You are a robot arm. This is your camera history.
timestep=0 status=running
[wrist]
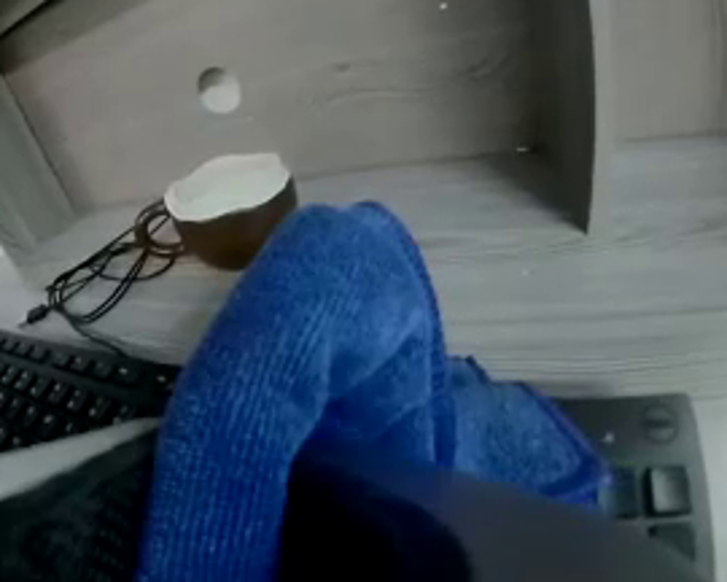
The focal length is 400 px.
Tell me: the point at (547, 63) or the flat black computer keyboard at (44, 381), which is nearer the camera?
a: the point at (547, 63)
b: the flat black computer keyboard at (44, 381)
b: the flat black computer keyboard at (44, 381)

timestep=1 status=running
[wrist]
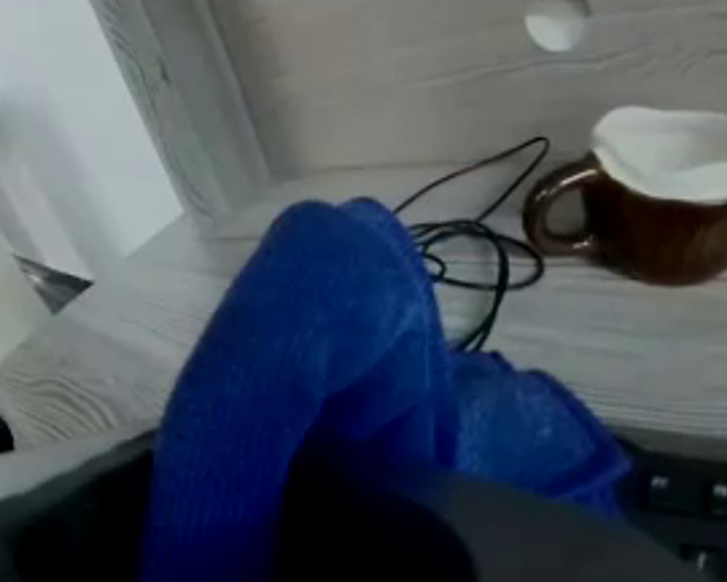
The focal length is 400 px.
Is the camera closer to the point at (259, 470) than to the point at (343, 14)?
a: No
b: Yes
b: Yes

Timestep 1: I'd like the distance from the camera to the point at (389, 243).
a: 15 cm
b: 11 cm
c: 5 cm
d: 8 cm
b: 11 cm

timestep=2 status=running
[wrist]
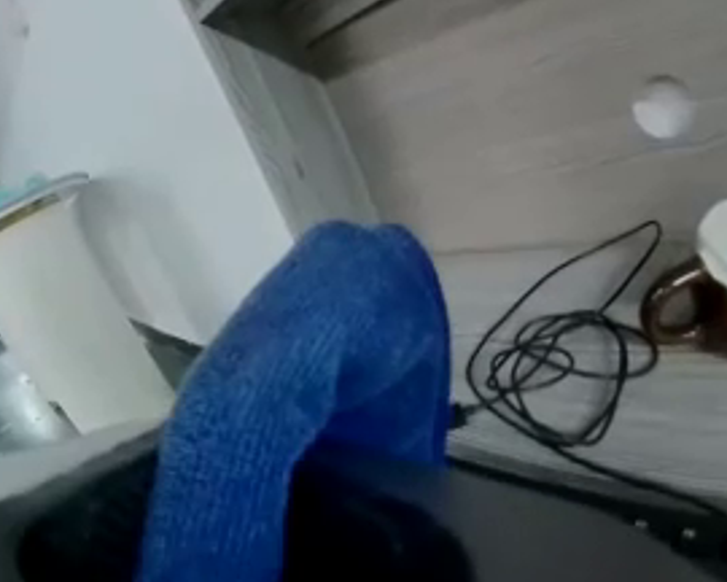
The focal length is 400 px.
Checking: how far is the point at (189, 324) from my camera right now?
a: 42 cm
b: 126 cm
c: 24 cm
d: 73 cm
b: 126 cm

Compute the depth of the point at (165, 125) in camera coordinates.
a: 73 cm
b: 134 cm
a: 73 cm

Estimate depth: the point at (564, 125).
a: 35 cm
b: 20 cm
a: 35 cm

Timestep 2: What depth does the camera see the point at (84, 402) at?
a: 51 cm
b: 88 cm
b: 88 cm

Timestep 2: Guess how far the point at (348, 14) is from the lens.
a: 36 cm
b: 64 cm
a: 36 cm

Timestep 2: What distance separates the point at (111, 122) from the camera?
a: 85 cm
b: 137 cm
a: 85 cm

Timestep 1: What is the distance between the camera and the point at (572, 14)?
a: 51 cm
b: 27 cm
b: 27 cm

